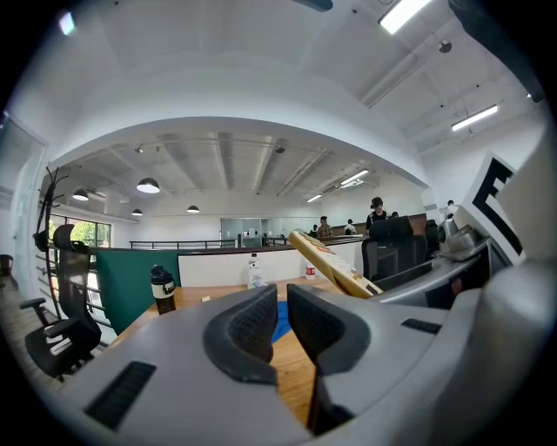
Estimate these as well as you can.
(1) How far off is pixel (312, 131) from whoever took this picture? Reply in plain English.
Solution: In this image, the depth of pixel (312, 131) is roughly 118cm.
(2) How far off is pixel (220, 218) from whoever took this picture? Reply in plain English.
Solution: In this image, the depth of pixel (220, 218) is roughly 516cm.
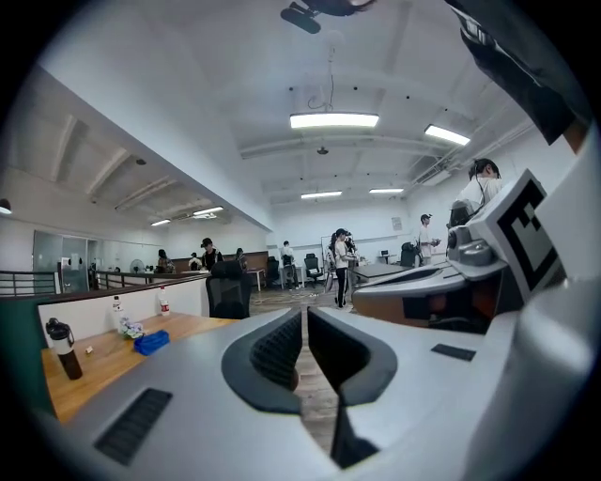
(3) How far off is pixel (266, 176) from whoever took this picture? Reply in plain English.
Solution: In this image, the depth of pixel (266, 176) is roughly 368cm.
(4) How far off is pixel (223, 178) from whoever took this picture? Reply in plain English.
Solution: In this image, the depth of pixel (223, 178) is roughly 203cm.
